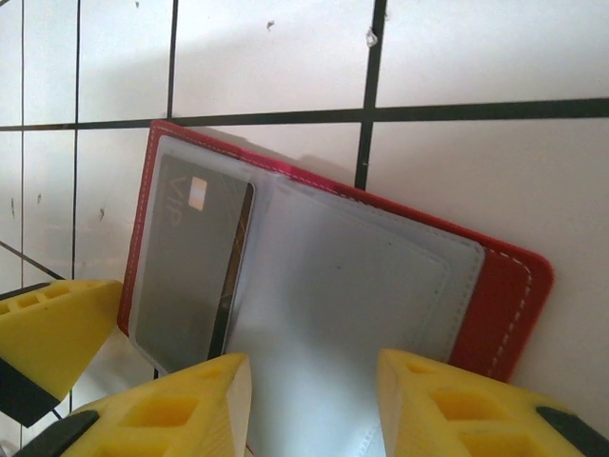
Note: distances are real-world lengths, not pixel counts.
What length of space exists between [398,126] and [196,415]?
0.082 meters

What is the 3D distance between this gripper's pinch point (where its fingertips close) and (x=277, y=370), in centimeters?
2.8

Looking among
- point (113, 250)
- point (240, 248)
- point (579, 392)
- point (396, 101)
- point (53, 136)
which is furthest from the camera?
point (53, 136)

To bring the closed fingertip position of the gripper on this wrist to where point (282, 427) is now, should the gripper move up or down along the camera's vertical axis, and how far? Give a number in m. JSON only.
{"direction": "down", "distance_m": 0.027}

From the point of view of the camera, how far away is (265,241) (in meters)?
0.118

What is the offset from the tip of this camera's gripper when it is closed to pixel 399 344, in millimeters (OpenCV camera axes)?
(22, -6, 1)

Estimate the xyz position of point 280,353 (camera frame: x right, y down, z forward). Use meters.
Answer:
(-0.007, 0.037, 0.116)

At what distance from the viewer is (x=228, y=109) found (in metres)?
0.141

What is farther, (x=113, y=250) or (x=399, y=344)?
(x=113, y=250)

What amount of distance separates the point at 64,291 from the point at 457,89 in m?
0.191

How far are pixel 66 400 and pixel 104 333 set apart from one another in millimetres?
111

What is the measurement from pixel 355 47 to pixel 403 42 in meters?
0.015

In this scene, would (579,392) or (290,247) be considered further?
(290,247)

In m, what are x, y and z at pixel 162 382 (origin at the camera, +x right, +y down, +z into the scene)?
(-0.028, 0.030, 0.074)

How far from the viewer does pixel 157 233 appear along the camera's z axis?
15.6 centimetres

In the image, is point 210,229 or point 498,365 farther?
point 210,229

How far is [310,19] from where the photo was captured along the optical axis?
0.381ft

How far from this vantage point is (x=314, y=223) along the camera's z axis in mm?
108

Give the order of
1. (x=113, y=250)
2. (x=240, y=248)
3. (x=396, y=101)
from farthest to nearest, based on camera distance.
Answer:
1. (x=113, y=250)
2. (x=240, y=248)
3. (x=396, y=101)

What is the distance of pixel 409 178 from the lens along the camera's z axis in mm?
99

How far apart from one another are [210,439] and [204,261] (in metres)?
0.082

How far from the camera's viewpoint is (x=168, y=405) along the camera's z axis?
72 millimetres

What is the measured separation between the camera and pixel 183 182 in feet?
0.473

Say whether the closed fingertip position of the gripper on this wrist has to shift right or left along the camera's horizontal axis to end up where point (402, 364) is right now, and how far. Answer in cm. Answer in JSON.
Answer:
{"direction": "right", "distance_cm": 1.9}

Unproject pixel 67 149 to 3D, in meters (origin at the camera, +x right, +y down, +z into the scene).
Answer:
(-0.150, -0.053, 0.235)

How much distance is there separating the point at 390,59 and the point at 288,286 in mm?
70

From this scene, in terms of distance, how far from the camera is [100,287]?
0.182 m
